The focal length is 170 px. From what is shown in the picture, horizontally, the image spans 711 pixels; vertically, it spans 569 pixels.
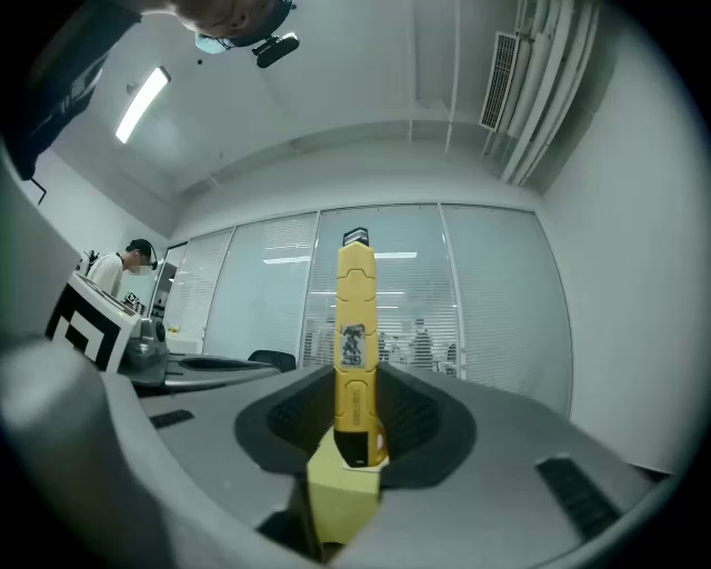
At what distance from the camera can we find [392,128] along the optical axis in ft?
5.069

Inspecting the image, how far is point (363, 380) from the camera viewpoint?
0.336 feet

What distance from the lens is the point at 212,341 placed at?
113.1 cm

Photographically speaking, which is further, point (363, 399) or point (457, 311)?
point (457, 311)

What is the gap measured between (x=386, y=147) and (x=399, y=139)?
0.260 metres

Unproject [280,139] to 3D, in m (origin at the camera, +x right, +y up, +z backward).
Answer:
(-0.888, 1.632, -1.469)

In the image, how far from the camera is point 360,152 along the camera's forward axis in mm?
1627

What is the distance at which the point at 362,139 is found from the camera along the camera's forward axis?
167.5 centimetres

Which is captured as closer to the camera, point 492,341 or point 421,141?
point 492,341

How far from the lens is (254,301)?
1.200 metres

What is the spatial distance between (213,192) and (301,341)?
277.3 centimetres

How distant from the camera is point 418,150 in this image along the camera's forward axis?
1.521m

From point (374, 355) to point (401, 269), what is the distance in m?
1.067

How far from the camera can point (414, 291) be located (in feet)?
3.488

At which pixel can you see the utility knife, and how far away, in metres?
(356,343), 0.107 metres

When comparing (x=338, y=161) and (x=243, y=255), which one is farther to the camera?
(x=338, y=161)

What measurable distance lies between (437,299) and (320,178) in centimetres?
159.3

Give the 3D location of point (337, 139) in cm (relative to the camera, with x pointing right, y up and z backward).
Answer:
(-25.5, 173.5, -166.7)
